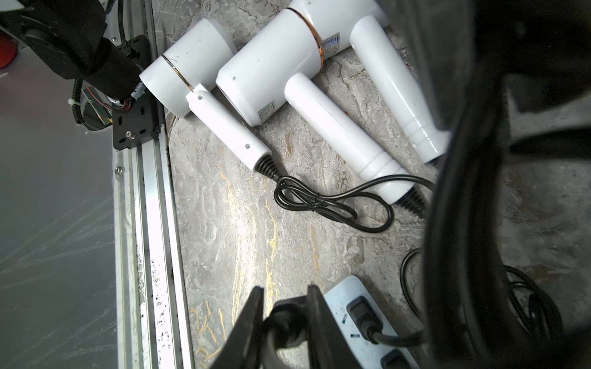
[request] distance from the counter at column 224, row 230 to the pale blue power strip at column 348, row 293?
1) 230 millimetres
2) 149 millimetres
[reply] 2
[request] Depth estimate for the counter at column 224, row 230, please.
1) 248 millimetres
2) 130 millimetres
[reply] 1
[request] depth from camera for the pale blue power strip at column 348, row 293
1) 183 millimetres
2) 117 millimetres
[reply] 1
